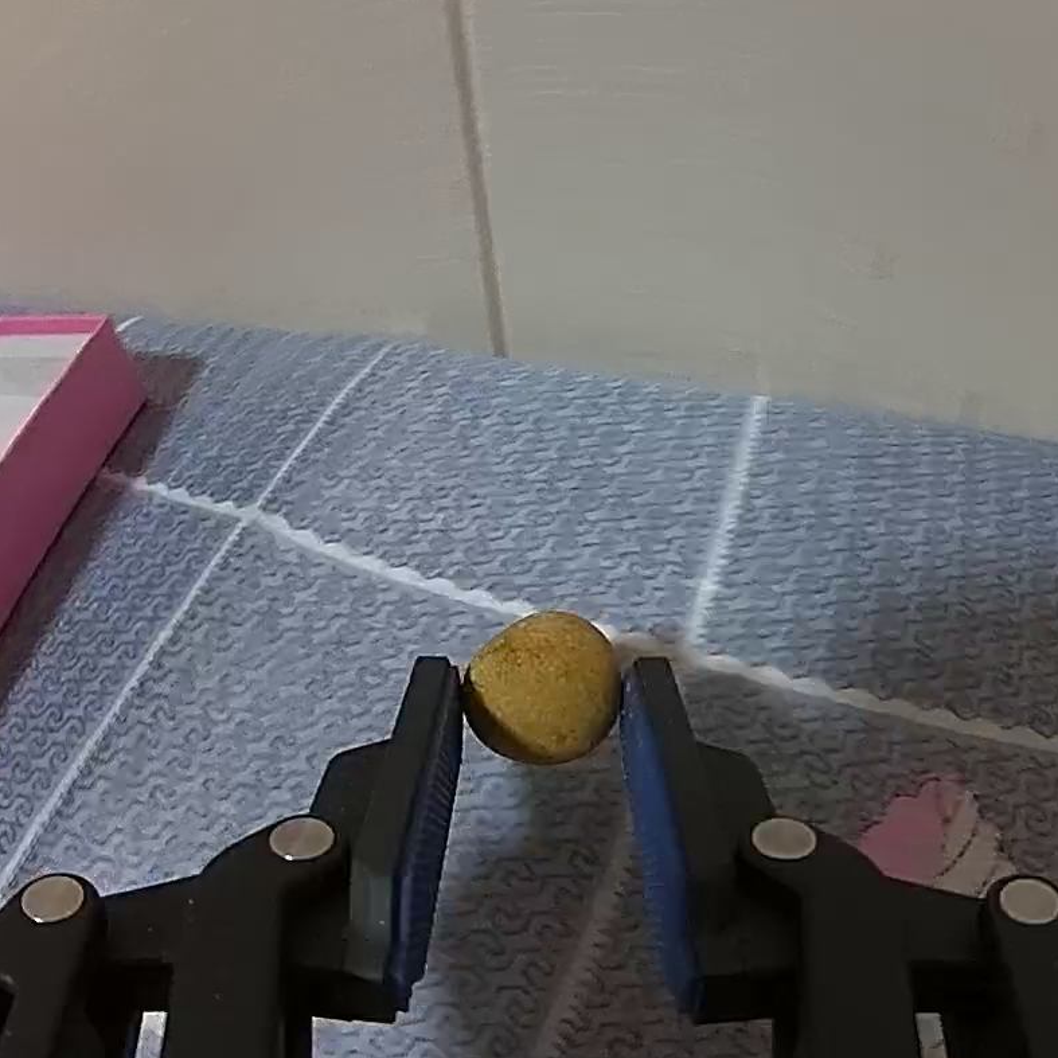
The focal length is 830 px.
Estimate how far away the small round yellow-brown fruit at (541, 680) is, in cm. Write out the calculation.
True span ~ 2.4 cm
Edge pixels: (541, 612), (541, 764)
Span in pixels = 764 - 612 = 152 px
Distance = focal length * true span / span in pixels = 830 * 2.4 / 152 = 13.1 cm
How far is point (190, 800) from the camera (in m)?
0.142
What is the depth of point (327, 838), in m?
0.077
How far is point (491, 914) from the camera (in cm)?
12.5
